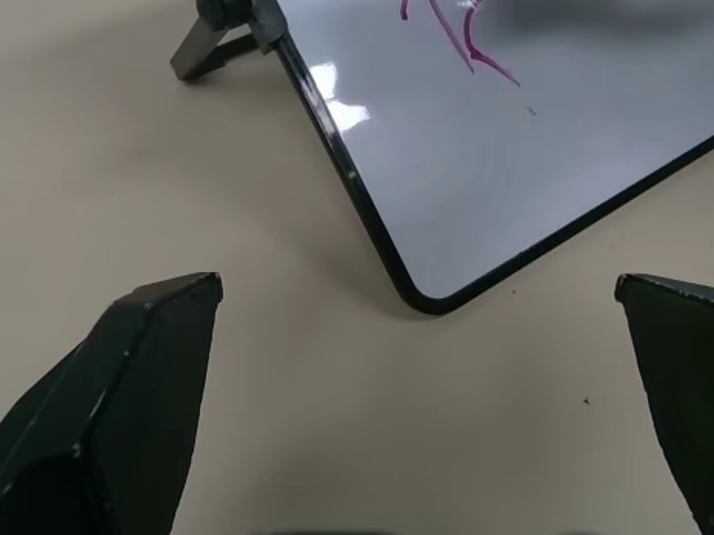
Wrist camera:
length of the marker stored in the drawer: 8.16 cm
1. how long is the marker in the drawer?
the marker in the drawer is 8.16 cm long.
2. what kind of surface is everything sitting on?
it's a plain, smooth beige surface.
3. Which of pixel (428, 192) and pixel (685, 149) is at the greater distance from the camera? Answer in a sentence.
In this photo, of pixel (428, 192) and pixel (685, 149), the more distant one is pixel (685, 149).
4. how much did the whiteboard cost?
can't tell from the photo
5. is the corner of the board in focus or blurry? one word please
focused
